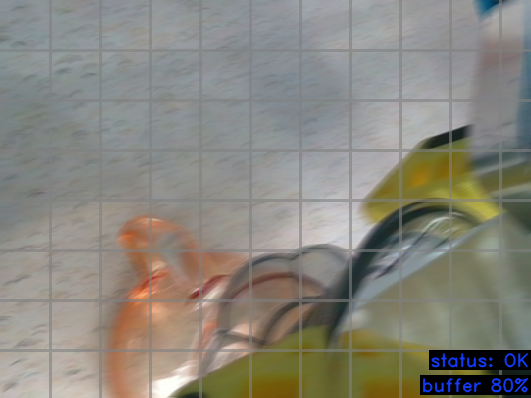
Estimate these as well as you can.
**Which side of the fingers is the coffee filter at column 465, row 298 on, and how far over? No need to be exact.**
33 millimetres right, roughly.

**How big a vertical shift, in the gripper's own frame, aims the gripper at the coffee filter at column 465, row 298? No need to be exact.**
Nudge it 5 millimetres up.

